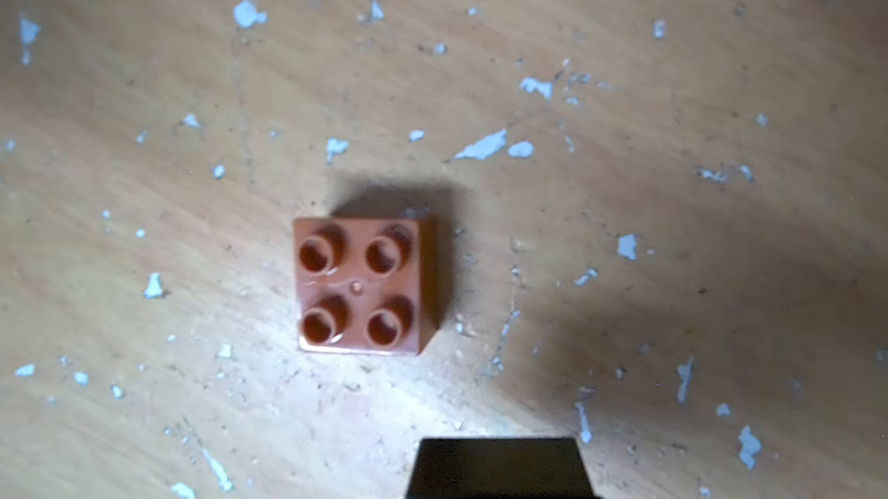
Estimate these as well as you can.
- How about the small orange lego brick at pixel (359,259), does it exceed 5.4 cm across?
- no
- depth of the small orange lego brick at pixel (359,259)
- approximately 11.5 cm
